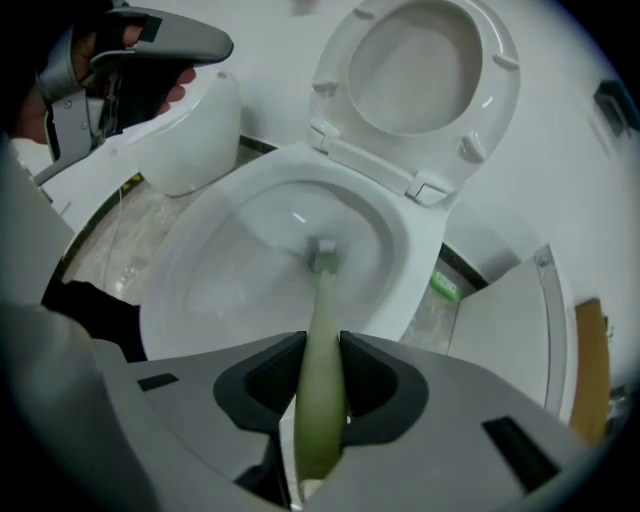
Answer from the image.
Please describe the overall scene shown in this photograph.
The photograph shows a bathroom viewed from above, with a white toilet whose lid and seat are raised. A gripper with black tips holds a pale green brush inside the toilet, and part of a hand in another grey device is visible at the upper left. White walls and a grey floor surround the toilet.
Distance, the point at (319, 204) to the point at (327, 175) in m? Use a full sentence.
The straight-line distance between the point at (319, 204) and the point at (327, 175) is 0.094 m.
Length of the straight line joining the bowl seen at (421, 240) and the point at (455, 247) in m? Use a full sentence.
distance from the bowl seen at (421, 240) to the point at (455, 247) is roughly 0.645 m
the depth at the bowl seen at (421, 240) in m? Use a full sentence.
By my estimate, the bowl seen at (421, 240) is 0.215 m from the camera.
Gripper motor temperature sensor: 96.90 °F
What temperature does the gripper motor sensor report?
The gripper motor sensor reports a temperature of 96.90 °F.
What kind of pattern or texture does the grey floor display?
The grey floor displays a mottled, stone-like pattern.
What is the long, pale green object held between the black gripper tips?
It is a cleaning brush.
